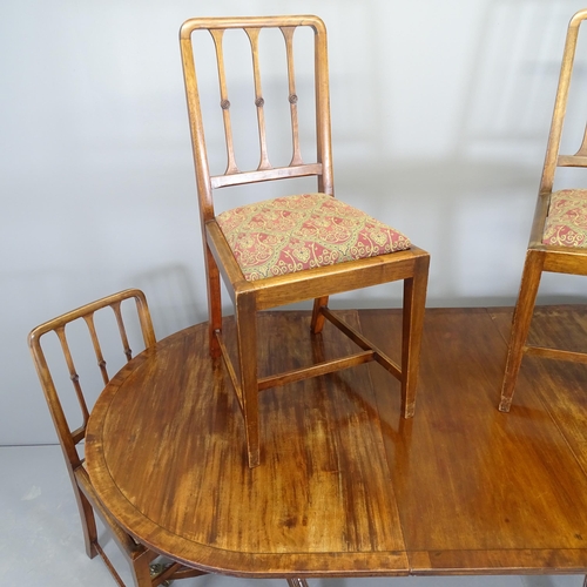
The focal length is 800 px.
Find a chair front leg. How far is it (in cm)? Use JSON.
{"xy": [249, 372], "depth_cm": 173.3}
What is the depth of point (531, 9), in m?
2.21
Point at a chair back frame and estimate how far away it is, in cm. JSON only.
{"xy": [260, 105], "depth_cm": 200.6}
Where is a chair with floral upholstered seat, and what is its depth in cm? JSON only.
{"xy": [285, 223], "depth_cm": 187.2}
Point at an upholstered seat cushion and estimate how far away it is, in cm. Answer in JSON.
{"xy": [303, 234], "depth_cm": 180.8}
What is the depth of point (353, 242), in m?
1.79
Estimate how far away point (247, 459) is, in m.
1.83
